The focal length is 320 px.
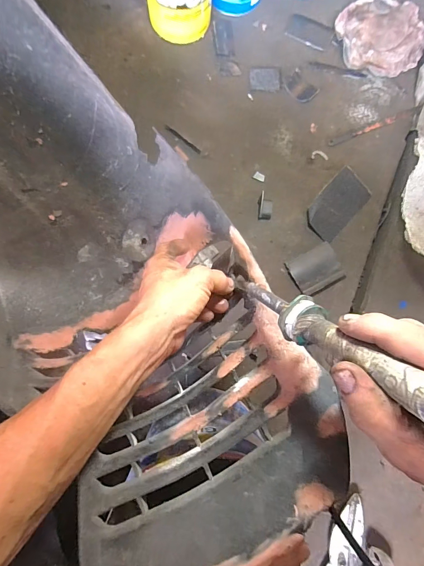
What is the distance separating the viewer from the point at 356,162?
548 millimetres

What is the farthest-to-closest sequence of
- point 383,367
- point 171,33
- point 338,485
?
1. point 171,33
2. point 338,485
3. point 383,367

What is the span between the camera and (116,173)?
480mm

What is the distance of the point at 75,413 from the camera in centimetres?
22.3

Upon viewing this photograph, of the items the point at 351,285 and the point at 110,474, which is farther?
the point at 351,285

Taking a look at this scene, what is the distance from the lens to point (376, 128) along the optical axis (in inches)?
21.76

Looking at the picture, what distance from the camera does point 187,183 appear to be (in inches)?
15.14

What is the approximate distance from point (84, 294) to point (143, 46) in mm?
436

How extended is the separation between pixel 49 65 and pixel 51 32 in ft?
0.16

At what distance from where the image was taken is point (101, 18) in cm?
54.7

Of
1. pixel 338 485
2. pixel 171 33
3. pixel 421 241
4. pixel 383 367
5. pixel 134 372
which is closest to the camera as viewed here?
pixel 383 367

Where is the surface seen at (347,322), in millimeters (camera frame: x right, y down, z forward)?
(84, 25, 199)

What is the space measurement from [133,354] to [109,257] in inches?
10.38

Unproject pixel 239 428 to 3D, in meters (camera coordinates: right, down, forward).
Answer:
(0.023, 0.124, 0.273)

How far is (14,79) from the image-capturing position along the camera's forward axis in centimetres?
50.0

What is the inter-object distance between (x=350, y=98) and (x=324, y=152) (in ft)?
0.37

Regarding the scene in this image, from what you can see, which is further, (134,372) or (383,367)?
(134,372)

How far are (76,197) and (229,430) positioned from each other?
42.3cm

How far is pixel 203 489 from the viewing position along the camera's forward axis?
25.4 cm

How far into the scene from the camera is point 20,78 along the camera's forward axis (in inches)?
19.66

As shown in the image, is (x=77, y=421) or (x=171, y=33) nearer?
(x=77, y=421)

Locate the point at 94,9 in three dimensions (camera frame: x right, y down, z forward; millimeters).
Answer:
(-202, -467, 548)

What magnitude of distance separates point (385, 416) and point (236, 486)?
0.13m
